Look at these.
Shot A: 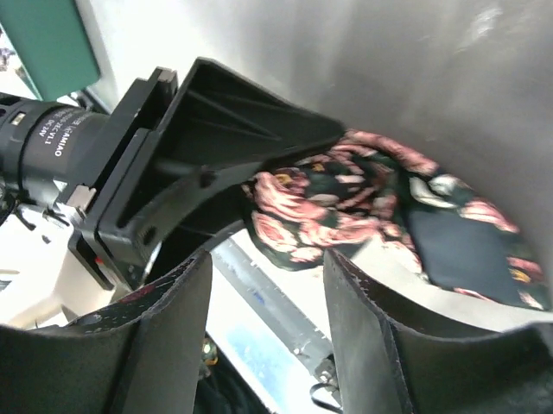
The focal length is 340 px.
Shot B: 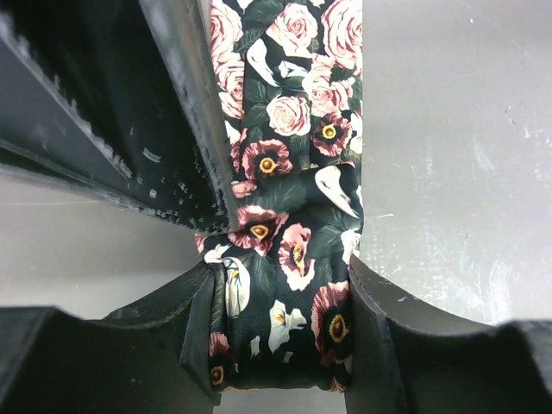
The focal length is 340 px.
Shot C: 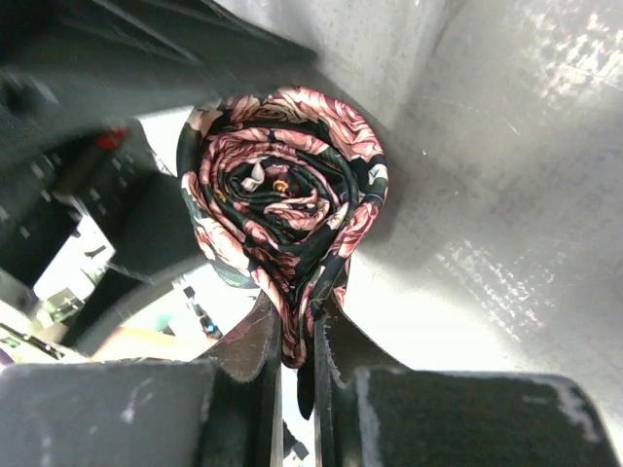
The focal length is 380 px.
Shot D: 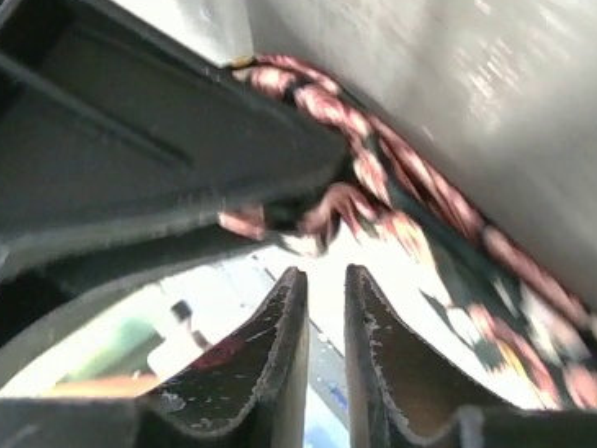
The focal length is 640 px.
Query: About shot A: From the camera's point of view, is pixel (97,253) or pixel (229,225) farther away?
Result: pixel (229,225)
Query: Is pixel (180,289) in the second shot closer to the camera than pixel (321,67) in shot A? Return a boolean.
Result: true
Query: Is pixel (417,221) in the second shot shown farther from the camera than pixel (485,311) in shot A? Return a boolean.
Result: false
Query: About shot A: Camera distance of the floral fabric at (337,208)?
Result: 0.15 m
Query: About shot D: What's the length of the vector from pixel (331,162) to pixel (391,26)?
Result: 0.03 m
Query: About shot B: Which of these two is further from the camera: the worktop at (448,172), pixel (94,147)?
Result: the worktop at (448,172)
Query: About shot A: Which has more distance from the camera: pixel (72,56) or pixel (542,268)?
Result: pixel (72,56)
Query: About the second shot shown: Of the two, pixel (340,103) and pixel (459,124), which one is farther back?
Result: pixel (459,124)
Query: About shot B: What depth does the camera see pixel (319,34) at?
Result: 0.12 m
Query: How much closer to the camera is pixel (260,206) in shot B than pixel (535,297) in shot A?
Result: 0.03 m
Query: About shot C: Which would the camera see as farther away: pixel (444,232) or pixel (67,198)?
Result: pixel (67,198)
